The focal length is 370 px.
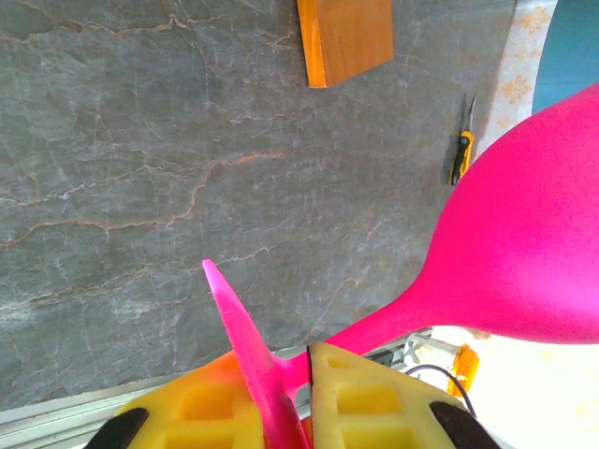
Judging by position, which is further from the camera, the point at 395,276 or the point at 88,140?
the point at 395,276

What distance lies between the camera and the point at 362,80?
0.386m

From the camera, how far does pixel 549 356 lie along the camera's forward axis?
66.6cm

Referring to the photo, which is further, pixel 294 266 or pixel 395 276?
pixel 395 276

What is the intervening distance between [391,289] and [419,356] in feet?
0.596

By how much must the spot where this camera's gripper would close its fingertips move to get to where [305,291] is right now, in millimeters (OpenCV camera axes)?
(10, 36, 301)

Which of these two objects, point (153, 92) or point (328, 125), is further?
point (328, 125)

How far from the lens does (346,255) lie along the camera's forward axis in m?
0.444

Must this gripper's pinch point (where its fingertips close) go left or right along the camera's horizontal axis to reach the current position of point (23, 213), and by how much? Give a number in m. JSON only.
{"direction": "left", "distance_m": 0.140}

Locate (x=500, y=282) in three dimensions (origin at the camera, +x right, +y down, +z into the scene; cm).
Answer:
(5.3, 1.5, 9.5)

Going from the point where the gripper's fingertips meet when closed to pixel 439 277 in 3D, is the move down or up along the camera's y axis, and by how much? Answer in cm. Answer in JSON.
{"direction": "up", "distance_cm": 2.0}

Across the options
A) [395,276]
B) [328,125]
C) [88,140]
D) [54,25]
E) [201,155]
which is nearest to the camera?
[54,25]

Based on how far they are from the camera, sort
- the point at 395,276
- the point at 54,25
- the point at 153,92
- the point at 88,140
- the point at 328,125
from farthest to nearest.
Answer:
1. the point at 395,276
2. the point at 328,125
3. the point at 153,92
4. the point at 88,140
5. the point at 54,25

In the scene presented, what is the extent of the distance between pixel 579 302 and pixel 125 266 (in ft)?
0.754

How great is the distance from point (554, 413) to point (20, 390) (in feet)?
2.638

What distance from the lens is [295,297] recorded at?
38.4 cm

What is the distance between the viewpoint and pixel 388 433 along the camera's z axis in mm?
57

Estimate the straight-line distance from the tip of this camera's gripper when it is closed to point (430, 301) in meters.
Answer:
0.039

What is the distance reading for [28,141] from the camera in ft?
0.594

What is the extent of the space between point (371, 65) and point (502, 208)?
0.981 ft

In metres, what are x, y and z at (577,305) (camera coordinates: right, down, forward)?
(0.067, 0.019, 0.087)

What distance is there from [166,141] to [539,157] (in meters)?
0.208

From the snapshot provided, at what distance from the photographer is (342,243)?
428 millimetres

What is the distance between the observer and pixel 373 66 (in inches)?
14.11

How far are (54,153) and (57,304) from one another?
0.085 m

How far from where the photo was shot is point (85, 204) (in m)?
0.208

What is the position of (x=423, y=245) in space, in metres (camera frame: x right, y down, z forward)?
(0.222, 0.035, 0.636)
